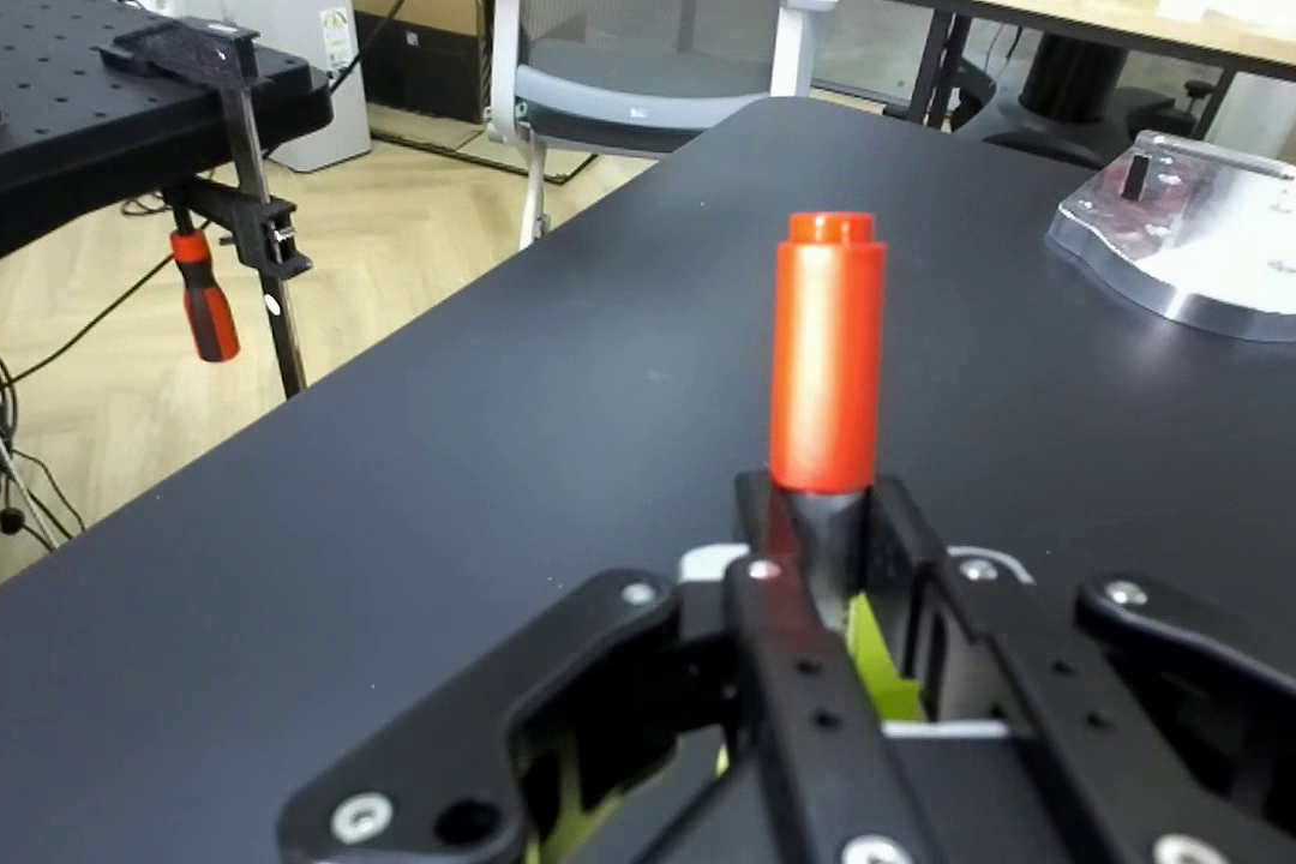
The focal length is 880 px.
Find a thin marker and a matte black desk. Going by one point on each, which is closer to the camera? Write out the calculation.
Thin marker: at (829, 365), depth ~ 15.5 cm
Matte black desk: at (471, 481), depth ~ 33.5 cm
Compare the depths: 15.5 < 33.5
Closer: thin marker
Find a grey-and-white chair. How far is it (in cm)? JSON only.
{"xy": [649, 95], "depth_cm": 138.1}
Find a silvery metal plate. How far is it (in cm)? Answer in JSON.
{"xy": [1233, 241], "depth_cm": 54.5}
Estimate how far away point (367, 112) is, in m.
2.549
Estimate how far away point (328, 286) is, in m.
1.821
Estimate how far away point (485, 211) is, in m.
2.153
